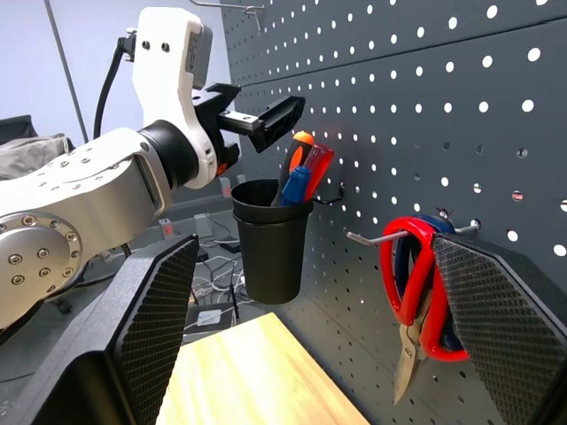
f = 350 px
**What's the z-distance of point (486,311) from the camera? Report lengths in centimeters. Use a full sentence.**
The z-distance from the camera to point (486,311) is 7.9 cm.

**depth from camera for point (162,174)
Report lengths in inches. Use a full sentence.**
The distance from the camera to point (162,174) is 8.9 in.

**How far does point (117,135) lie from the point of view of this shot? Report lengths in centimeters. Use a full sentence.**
Seen from the camera, point (117,135) lies at a depth of 21.9 cm.

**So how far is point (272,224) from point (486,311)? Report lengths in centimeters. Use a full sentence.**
The direct distance between point (272,224) and point (486,311) works out to 24.9 cm.

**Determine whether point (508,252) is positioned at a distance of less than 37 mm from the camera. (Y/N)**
N

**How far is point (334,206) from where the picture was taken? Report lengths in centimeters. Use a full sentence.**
Point (334,206) lies at roughly 34.9 cm from the camera.

